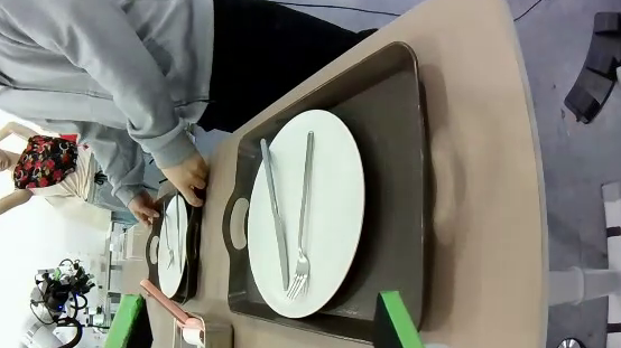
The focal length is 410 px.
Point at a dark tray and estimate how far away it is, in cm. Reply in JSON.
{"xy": [377, 96], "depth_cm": 43.7}
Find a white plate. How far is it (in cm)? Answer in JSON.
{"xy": [334, 212], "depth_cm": 44.9}
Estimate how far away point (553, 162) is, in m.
0.962
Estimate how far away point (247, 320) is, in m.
0.630
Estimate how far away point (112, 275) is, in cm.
389.7
